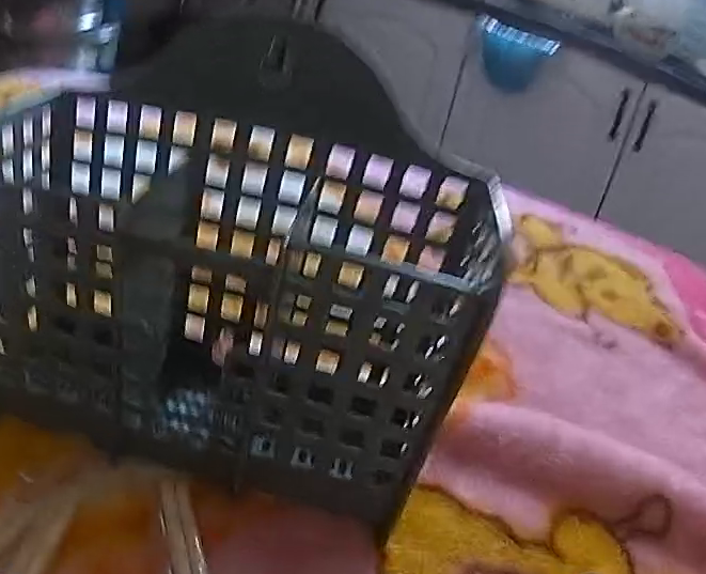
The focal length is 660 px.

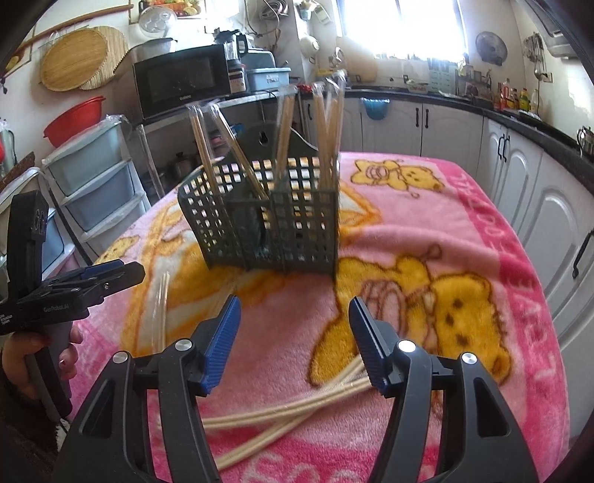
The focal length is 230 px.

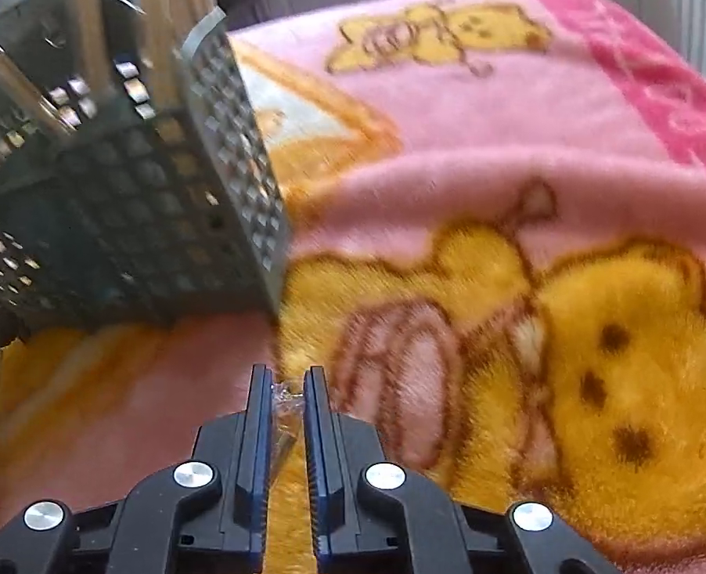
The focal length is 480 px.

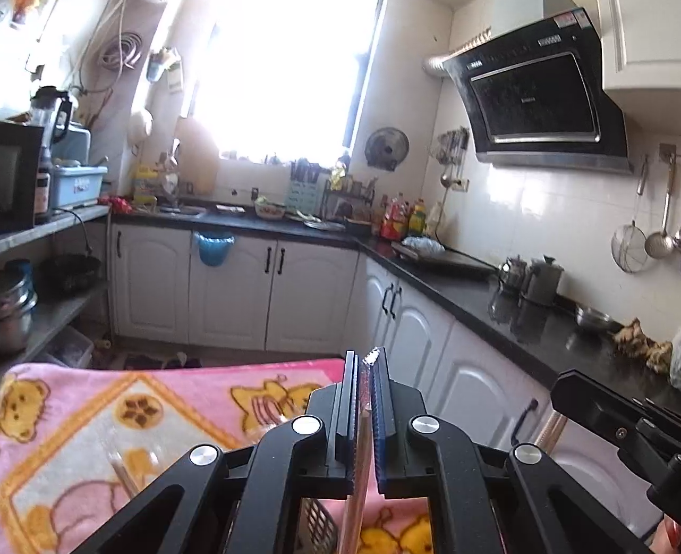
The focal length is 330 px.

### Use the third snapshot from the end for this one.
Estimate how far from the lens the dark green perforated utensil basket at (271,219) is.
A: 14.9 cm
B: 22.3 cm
B: 22.3 cm

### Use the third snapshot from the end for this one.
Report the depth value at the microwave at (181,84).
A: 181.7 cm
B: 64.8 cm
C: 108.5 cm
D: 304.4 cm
B: 64.8 cm

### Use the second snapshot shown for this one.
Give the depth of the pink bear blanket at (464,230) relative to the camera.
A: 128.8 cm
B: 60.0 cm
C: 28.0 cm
C: 28.0 cm

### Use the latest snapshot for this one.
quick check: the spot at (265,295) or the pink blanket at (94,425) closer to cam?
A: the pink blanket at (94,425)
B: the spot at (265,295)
A: the pink blanket at (94,425)

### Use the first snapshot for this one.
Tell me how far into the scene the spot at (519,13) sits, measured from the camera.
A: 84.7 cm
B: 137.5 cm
B: 137.5 cm

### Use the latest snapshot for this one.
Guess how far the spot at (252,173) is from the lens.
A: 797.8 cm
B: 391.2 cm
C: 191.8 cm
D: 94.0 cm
C: 191.8 cm

